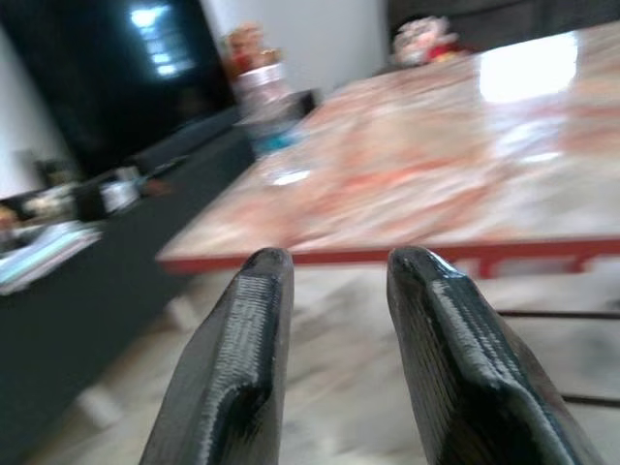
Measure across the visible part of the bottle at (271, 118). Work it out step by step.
Physical span ≈ 13.7 cm
Edges: (255, 70), (292, 182)
Span in pixels = √((292 − 255)² + (182 − 70)²) = 118 px
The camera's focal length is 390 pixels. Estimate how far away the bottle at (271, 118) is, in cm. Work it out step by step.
Distance = focal length × physical span / span in pixels = 390 × 13.7 / 118 = 45.3 cm
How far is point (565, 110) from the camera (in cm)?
47.7
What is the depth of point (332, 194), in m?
0.435
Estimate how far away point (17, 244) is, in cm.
87.5
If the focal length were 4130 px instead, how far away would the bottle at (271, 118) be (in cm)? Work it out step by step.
Distance = focal length × physical span / span in pixels = 4130 × 13.7 / 118 = 479.5 cm
